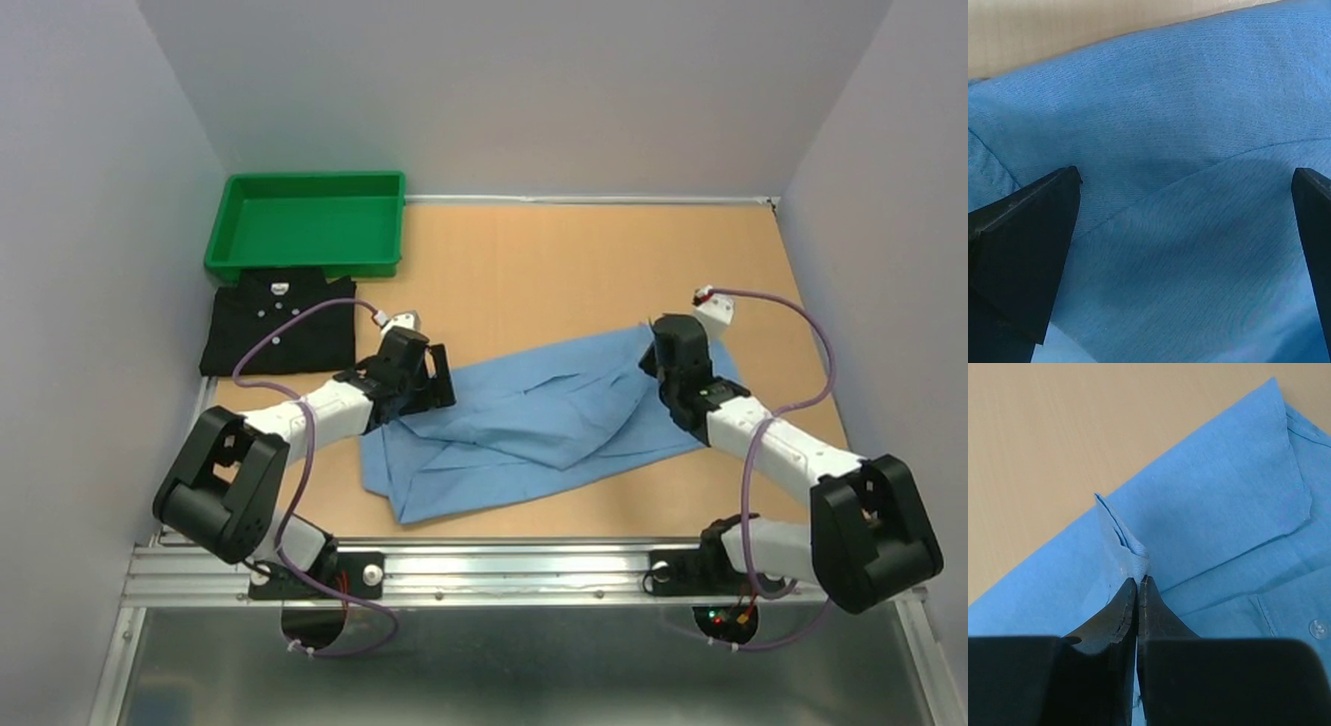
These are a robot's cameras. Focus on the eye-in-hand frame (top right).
The TCP must translate sideways to align with the blue cloth at [1209, 104], by 0.9 centimeters to the right.
The forward offset of the blue cloth at [1209, 104] from the gripper's fingertips along the gripper's pointing direction is 1.6 centimeters.
